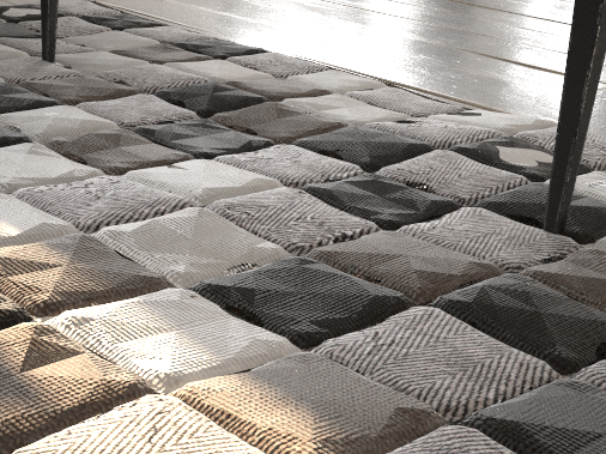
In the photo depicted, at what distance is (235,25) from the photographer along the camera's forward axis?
170cm

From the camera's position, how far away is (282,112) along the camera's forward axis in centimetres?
110

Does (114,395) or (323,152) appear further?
(323,152)

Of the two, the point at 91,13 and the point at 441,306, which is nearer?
the point at 441,306

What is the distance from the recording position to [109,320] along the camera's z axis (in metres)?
0.60

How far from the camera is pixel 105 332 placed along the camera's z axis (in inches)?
22.9

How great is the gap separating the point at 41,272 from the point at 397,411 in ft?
0.81

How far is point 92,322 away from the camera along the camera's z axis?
0.59 meters

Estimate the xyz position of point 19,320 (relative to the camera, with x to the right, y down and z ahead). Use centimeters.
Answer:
(-16, 5, 59)

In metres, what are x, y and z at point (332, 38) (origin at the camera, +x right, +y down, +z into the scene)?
(0.05, -0.29, 1.66)

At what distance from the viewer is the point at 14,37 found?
1.38 meters

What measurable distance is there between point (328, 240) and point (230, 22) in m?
1.04

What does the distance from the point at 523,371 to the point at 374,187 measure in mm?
323

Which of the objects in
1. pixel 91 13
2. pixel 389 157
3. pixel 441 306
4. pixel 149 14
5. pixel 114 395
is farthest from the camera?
pixel 149 14

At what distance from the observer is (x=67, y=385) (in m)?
0.52

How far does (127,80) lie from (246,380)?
0.70 m

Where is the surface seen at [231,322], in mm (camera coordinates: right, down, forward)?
(-42, 56, 619)

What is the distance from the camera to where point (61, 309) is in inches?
23.9

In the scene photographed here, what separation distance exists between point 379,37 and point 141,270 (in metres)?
1.12

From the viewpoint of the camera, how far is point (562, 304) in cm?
68

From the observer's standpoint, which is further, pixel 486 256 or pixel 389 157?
pixel 389 157

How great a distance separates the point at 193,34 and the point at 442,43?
0.45 meters

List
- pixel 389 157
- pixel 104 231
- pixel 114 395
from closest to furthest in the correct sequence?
pixel 114 395
pixel 104 231
pixel 389 157
